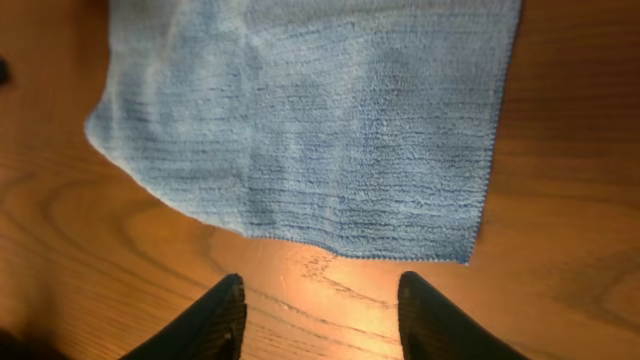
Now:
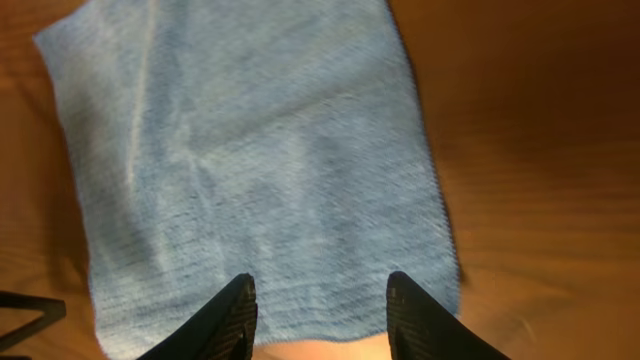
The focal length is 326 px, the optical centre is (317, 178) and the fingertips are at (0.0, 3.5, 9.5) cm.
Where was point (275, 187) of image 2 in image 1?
[325, 89]
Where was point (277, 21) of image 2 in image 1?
out of view
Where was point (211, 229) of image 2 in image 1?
[245, 112]
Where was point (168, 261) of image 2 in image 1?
[189, 131]
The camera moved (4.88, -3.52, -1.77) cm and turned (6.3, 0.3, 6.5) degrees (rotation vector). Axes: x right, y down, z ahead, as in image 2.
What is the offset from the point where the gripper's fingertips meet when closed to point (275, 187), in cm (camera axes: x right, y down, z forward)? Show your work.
Match in image 1: (325, 89)
Lens distortion: small
Corrected for the turn = (325, 89) rotated by (-6.3, -0.3, -6.5) degrees = (315, 126)
Disparity in y = 126 - 187 = -61 px
Pixels from centre = 126 - 178 = -52 px
Depth = (focal length × move down - pixels from centre × move ahead) / disparity = (326 × (-3.52) - (-52) × (-1.77)) / (-61) = (-1147.52 - 92.04) / (-61) = -1239.56 / (-61) = 20.3 cm
Right of the camera = (x - centre x) × depth / focal length = (275 - 317) × 20.3 / 326 = -2.6 cm
Down from the camera = (y - centre y) × depth / focal length = (187 - 178) × 20.3 / 326 = 0.6 cm
Offset = (right, down, depth) - fingertips = (-2.6, 0.6, 20.3) - (0.0, 3.5, 9.5) = (-2.6, -2.9, 10.8) cm
Between the fingers? no
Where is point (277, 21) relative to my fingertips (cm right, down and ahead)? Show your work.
Match in image 1: out of view, so can't triangulate
Estimated depth ≈ 20.7 cm
Right of the camera = (x - centre x) × depth / focal length = (277 - 317) × 20.7 / 326 = -2.5 cm
Down from the camera = (y - centre y) × depth / focal length = (21 - 178) × 20.7 / 326 = -10.0 cm
Offset = (right, down, depth) - fingertips = (-2.5, -10.0, 20.7) - (0.0, 3.5, 9.5) = (-2.5, -13.5, 11.2) cm
Between the fingers? no
